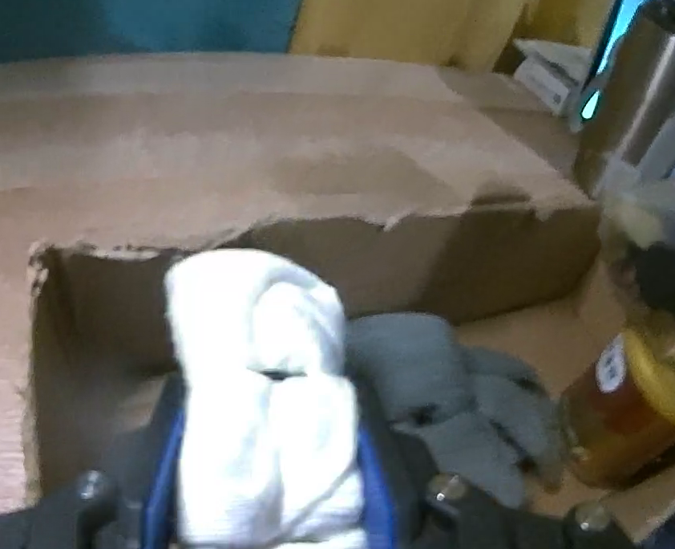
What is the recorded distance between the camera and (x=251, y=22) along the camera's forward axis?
14.06 inches

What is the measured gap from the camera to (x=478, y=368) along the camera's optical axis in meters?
0.188

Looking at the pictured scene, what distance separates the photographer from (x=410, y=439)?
10.1 centimetres

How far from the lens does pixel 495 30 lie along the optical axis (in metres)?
0.447

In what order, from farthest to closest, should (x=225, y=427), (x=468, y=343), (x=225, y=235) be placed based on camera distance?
1. (x=468, y=343)
2. (x=225, y=235)
3. (x=225, y=427)

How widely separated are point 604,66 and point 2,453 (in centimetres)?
50.4

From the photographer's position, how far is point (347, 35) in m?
0.392

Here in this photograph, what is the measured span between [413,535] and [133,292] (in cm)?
10.4

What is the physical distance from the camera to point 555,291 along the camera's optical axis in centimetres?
24.4

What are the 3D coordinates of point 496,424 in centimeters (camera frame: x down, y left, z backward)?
(5.3, -5.8, -16.5)

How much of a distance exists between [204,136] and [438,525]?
26.2cm

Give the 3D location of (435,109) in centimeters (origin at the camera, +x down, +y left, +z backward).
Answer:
(-13.3, -8.3, -38.3)

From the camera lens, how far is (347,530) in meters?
0.090

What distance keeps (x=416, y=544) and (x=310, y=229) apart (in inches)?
3.86

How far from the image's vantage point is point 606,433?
6.55 inches

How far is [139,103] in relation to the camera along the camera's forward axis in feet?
0.952

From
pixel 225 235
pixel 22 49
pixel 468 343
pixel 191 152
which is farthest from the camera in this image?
pixel 22 49

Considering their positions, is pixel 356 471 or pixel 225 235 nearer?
pixel 356 471

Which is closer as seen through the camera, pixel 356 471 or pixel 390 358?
pixel 356 471

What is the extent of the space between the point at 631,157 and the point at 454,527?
0.344 m

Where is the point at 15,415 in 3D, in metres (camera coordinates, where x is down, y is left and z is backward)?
(0.052, 0.114, -0.144)

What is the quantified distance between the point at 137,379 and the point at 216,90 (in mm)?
233

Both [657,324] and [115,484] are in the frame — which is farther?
[657,324]
